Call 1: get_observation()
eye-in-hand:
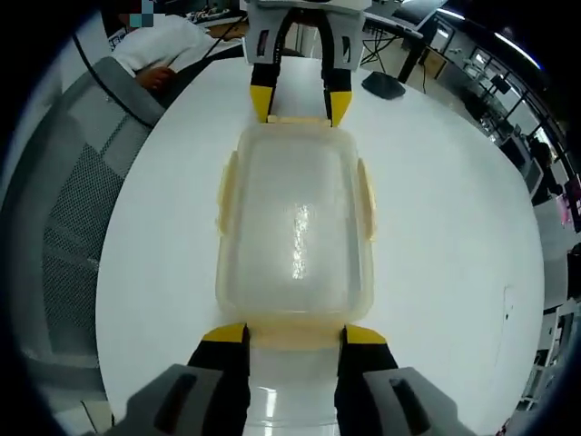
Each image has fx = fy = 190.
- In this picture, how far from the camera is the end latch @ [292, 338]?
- Estimated at 11.0 cm.
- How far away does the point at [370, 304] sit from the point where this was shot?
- 14.1 cm, roughly.
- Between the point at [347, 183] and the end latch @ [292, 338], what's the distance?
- Roughly 14.0 cm in a straight line.
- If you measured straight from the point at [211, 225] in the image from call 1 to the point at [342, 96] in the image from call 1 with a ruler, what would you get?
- Approximately 16.7 cm.
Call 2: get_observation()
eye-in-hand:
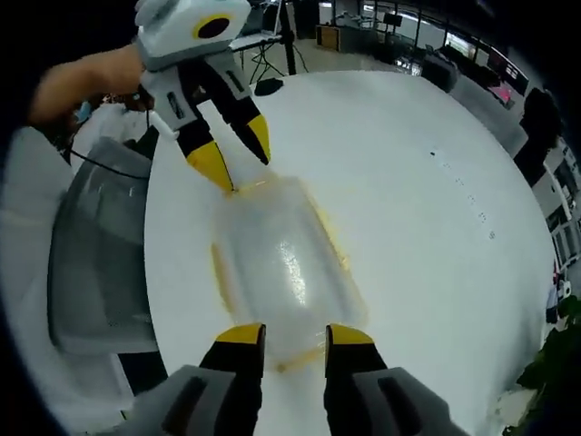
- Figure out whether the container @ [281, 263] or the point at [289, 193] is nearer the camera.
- The container @ [281, 263] is nearer.
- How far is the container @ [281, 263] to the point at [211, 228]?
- I get 11.9 cm.
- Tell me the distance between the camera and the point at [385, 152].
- Estimated at 30.2 cm.
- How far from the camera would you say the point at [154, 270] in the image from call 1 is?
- That's 13.7 cm.
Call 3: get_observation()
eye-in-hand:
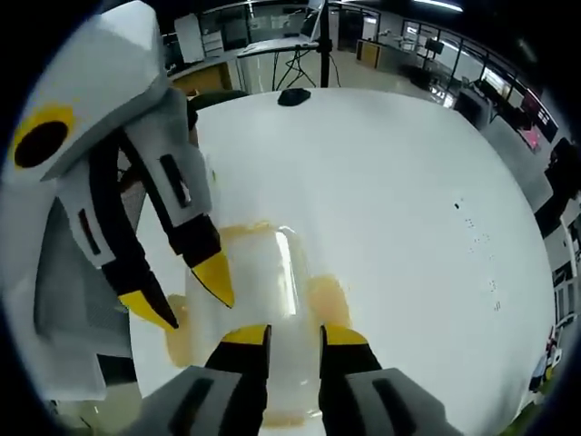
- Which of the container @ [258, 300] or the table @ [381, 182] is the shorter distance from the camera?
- the container
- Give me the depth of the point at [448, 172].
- 29.9 cm.
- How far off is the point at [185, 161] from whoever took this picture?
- About 7.5 cm from the camera.
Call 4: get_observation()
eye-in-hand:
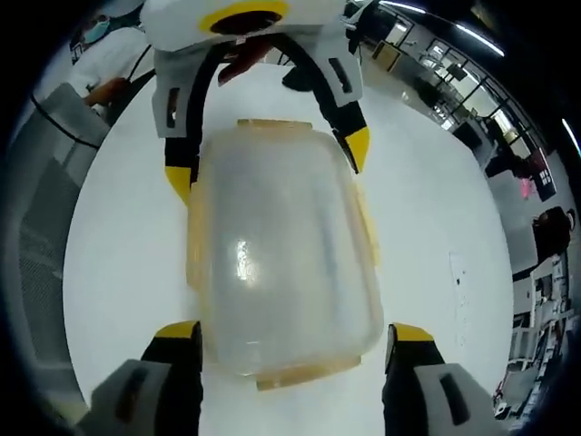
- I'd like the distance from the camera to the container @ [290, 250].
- I'd say 14.3 cm.
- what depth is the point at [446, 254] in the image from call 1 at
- 16.1 cm from the camera.
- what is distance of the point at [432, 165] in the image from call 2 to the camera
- Looks like 28.6 cm.
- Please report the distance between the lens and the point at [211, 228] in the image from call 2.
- The point at [211, 228] in the image from call 2 sits about 26.4 cm away.
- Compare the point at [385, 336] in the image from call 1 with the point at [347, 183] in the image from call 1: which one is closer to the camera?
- The point at [385, 336] in the image from call 1 is in front.
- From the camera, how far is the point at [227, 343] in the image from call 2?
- Depth: 7.5 cm.
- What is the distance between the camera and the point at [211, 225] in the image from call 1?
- Close to 15.4 cm.
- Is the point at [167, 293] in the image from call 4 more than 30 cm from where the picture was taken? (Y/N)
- N.
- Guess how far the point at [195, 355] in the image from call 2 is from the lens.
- 19.0 cm.
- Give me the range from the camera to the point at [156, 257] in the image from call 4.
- Estimated at 14.8 cm.
